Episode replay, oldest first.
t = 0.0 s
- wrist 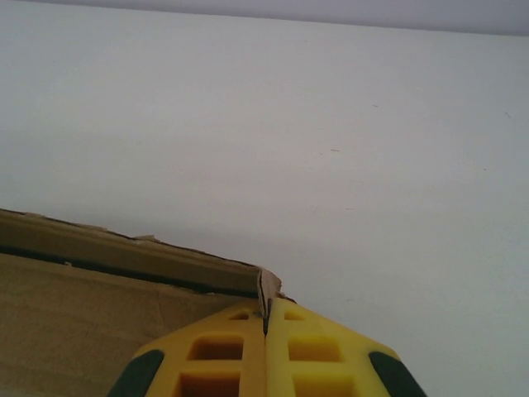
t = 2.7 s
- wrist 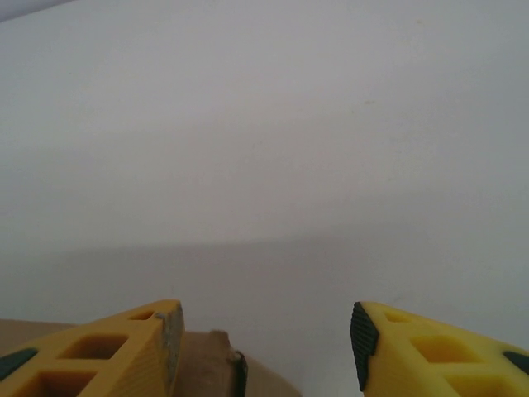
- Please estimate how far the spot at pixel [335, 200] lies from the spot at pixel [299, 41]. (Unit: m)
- Between the spot at pixel [335, 200] and the spot at pixel [299, 41], the distance is 0.178m.
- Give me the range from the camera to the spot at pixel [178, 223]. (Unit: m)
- The distance between the lens and the spot at pixel [178, 223] is 0.248m.
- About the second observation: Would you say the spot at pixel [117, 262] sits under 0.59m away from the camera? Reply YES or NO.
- YES
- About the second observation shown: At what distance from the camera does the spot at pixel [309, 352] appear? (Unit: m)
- Relative to the camera, the spot at pixel [309, 352] sits at a depth of 0.183m.
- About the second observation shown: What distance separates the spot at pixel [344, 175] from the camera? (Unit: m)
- The camera sees the spot at pixel [344, 175] at a depth of 0.231m.
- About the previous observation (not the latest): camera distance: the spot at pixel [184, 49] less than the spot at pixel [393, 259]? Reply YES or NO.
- NO
